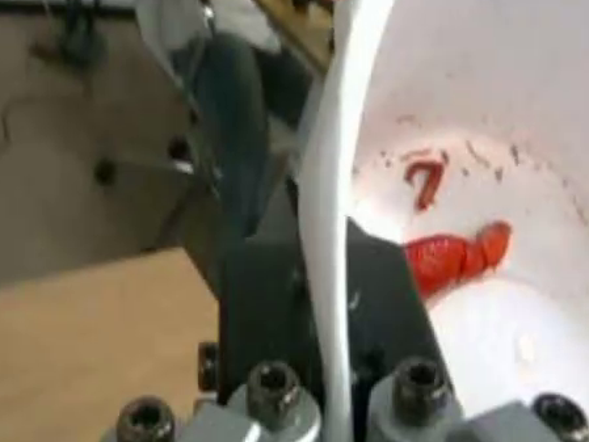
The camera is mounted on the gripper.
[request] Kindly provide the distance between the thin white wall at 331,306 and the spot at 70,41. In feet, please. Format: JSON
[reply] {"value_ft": 9.7}
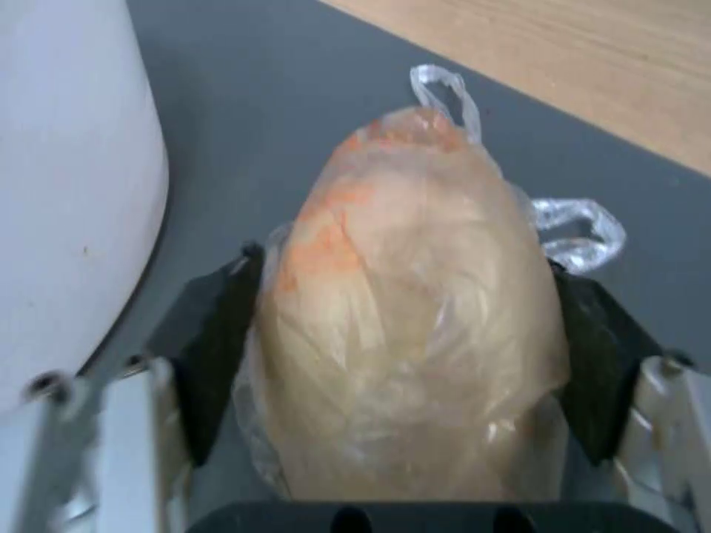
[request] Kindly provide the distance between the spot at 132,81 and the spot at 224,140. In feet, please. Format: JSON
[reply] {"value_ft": 0.2}
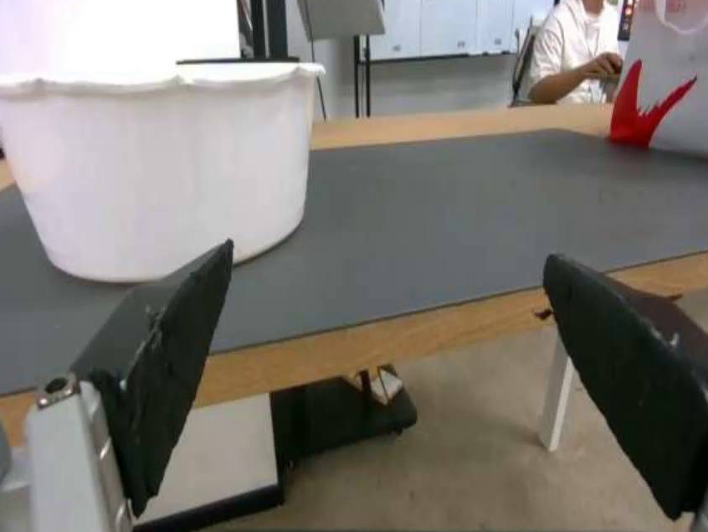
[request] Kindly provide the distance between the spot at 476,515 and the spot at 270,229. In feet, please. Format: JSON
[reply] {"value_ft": 3.4}
